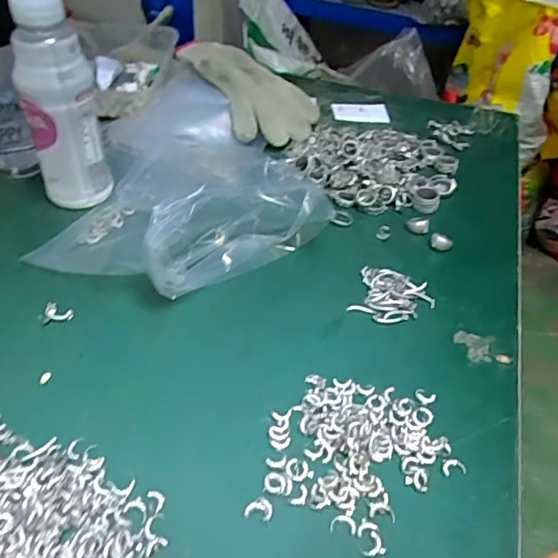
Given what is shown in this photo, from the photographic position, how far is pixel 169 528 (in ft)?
1.050

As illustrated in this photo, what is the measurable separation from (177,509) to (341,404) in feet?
0.437

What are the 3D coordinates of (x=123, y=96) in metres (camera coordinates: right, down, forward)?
(-0.199, -0.234, 0.678)

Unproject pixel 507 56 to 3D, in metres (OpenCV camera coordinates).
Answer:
(0.627, -0.613, 1.458)

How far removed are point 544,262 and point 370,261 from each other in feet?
4.717

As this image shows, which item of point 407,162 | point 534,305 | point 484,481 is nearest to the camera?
point 484,481

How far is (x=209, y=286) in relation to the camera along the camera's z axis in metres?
0.459

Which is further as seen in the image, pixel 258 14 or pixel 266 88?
pixel 258 14

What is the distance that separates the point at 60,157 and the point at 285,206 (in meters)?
0.218

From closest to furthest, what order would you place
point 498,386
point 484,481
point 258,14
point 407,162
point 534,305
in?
point 484,481, point 498,386, point 407,162, point 534,305, point 258,14

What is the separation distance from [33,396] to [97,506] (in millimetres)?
103

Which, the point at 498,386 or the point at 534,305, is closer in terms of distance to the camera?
the point at 498,386

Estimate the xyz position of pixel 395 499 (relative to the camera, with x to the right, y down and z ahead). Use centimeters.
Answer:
(7.5, 14.1, 33.9)

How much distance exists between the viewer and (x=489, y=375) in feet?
1.381

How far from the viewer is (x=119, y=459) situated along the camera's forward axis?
1.142 ft

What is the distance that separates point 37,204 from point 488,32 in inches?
49.63

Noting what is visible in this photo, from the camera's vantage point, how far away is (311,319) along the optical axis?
454 millimetres

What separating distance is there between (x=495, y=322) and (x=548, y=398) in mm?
1000

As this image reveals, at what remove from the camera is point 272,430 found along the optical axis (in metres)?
0.371

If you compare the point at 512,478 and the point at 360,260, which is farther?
the point at 360,260

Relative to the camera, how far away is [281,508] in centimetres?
33.2

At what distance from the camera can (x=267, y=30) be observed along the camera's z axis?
1744 millimetres

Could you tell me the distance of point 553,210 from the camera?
1643mm
